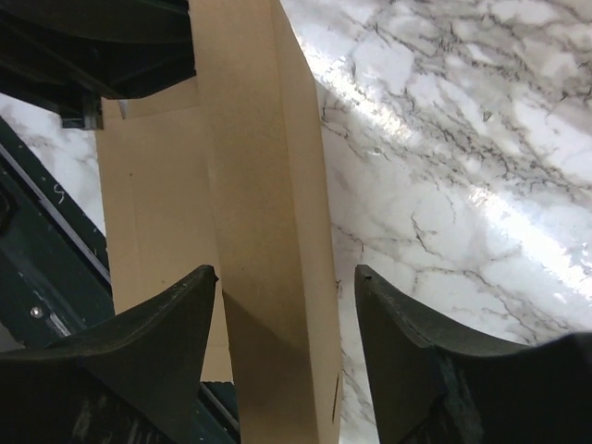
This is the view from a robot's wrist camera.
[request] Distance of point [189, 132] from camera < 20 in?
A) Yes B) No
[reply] A) Yes
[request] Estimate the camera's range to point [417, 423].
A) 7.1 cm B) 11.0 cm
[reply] A) 7.1 cm
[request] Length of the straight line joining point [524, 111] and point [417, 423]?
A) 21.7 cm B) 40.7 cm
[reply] A) 21.7 cm
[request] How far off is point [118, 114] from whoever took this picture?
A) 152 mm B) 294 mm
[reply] B) 294 mm
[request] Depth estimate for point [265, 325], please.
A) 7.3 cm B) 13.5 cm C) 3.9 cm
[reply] B) 13.5 cm
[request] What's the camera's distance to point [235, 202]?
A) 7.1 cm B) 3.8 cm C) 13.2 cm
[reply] C) 13.2 cm
